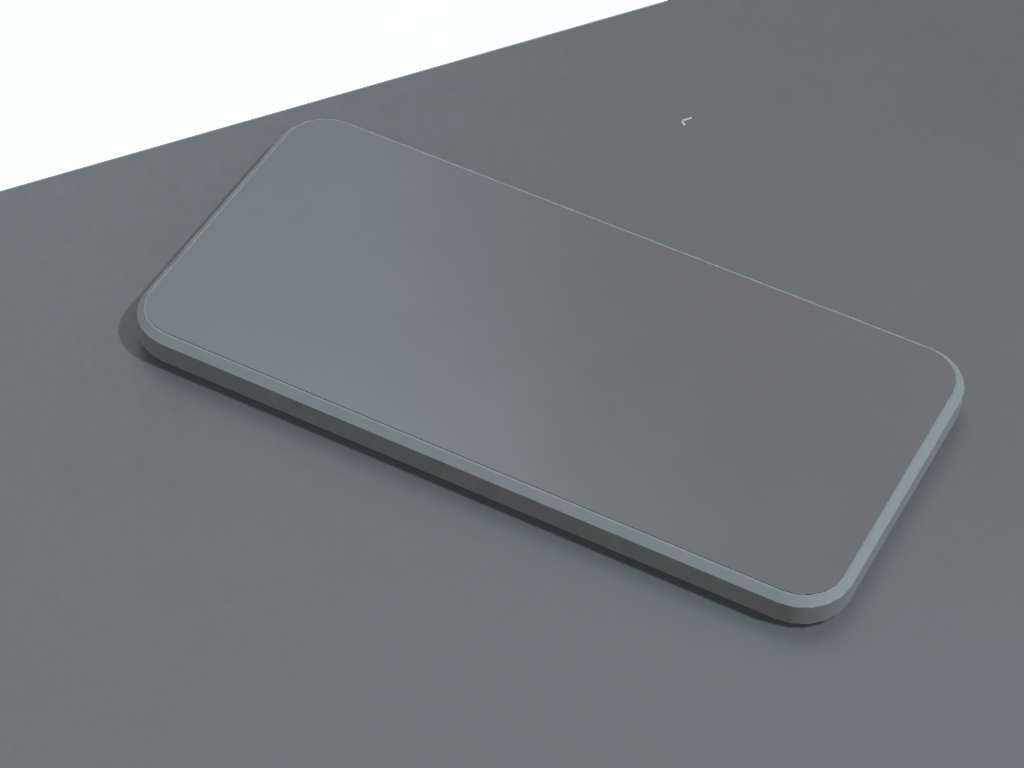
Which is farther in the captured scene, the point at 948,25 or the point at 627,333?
the point at 948,25

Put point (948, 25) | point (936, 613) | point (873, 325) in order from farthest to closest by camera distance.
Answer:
point (948, 25) > point (873, 325) > point (936, 613)

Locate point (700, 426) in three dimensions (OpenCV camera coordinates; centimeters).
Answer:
(3.8, 0.9, 63.2)

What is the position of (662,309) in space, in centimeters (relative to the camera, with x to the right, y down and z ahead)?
(3.1, -1.6, 65.4)

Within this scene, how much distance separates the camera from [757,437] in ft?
2.069

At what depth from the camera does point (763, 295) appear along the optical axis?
65.8 centimetres

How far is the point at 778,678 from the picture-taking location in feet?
1.966

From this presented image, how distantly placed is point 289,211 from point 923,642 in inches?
6.58

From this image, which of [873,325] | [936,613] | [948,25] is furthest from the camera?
[948,25]

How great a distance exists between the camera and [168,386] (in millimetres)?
646

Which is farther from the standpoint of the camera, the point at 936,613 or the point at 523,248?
the point at 523,248

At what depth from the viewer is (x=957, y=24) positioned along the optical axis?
73.3cm

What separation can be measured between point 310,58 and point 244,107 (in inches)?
1.25

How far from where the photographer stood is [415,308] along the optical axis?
2.139 ft

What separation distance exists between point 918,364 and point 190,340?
15.0 centimetres

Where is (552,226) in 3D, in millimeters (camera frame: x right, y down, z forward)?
(9, -34, 670)

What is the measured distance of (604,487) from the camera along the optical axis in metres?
0.620

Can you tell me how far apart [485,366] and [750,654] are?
8.5 cm

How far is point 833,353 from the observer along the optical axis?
2.124 feet

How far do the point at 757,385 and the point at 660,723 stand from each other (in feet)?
0.275

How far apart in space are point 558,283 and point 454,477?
5.5 centimetres

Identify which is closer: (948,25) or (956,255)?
(956,255)

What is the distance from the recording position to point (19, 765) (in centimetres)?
57.9
